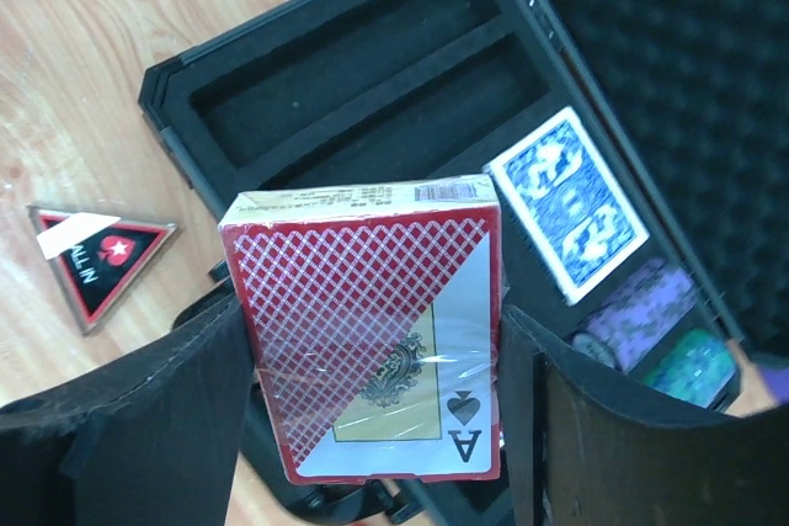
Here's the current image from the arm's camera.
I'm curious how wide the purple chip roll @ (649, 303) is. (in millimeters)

35

